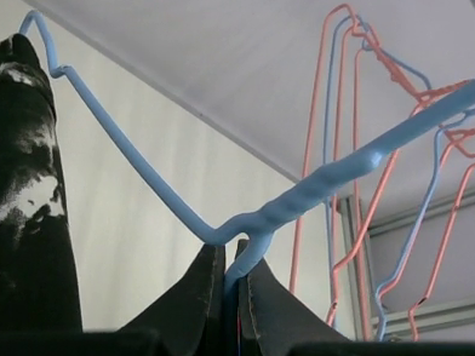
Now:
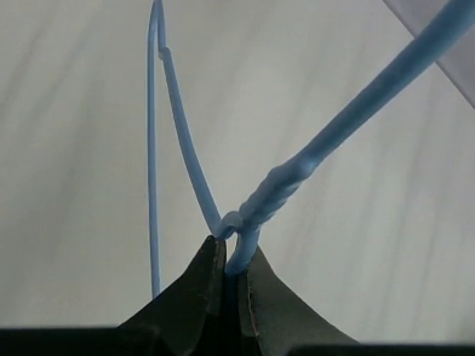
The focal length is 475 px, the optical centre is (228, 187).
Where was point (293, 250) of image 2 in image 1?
[105, 312]
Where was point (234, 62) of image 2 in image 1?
hidden
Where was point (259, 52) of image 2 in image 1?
hidden
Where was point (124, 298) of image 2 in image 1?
out of view
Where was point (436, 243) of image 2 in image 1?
hidden
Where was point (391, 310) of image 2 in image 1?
hidden
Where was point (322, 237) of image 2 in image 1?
[132, 295]
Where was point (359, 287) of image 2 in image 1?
hidden
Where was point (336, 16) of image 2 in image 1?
[112, 110]
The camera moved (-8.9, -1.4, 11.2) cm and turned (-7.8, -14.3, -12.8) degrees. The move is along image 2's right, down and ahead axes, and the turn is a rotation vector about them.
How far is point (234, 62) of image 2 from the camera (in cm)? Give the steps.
In image 1: hidden, so can't triangulate
Depth by eye ≈ 46.4 cm
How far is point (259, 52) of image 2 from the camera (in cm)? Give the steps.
In image 1: hidden, so can't triangulate
Depth by eye ≈ 48.6 cm
